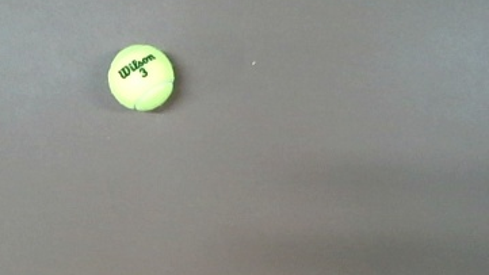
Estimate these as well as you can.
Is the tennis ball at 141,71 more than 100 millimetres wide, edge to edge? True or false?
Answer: False
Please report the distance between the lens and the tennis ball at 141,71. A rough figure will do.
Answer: Approx. 53 centimetres
